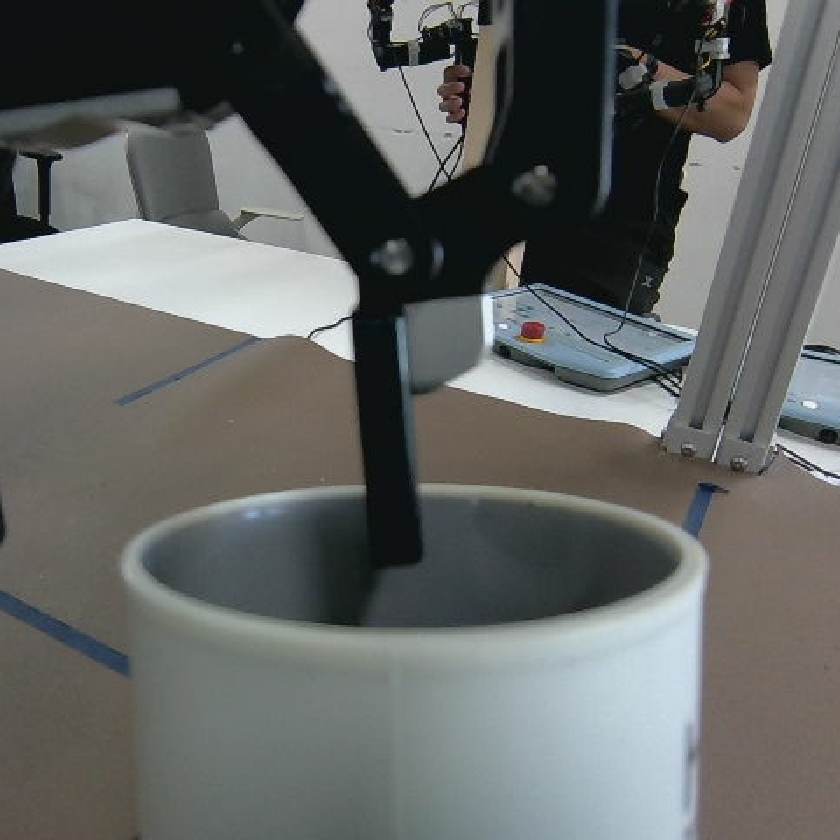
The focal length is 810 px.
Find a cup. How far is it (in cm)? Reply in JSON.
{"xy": [499, 690], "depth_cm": 9.4}
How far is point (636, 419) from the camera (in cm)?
89.3
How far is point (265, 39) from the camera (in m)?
0.112
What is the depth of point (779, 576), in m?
0.456
